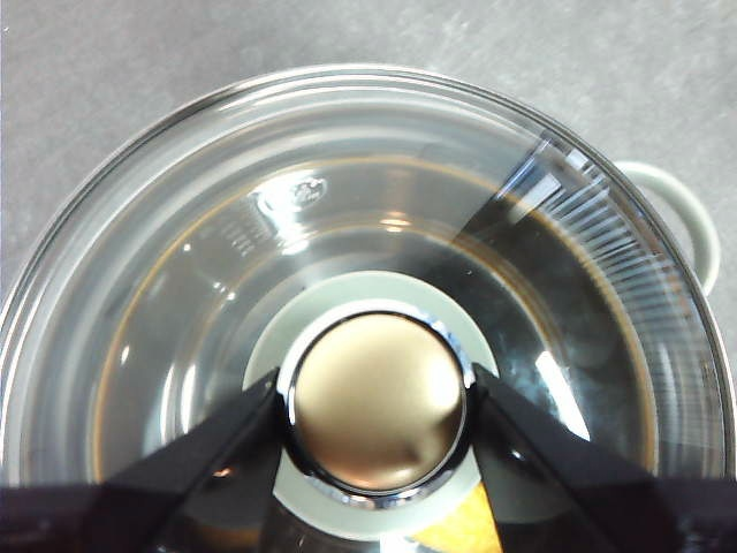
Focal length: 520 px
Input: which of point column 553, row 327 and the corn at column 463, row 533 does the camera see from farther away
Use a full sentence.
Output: Of the two, point column 553, row 327 and the corn at column 463, row 533, the farther is point column 553, row 327.
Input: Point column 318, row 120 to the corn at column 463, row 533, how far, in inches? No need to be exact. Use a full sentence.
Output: Going straight from point column 318, row 120 to the corn at column 463, row 533 covers 5 in.
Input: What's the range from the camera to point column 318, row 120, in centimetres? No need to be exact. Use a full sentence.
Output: From the viewpoint of this photo, point column 318, row 120 is 16 cm away.
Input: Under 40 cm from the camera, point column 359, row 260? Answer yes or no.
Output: yes
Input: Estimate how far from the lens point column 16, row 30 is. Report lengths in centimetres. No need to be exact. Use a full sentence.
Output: From where the picture was taken, point column 16, row 30 is about 38 cm away.
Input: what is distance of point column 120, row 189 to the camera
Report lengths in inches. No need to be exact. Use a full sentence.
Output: Point column 120, row 189 sits 6 in from the camera.
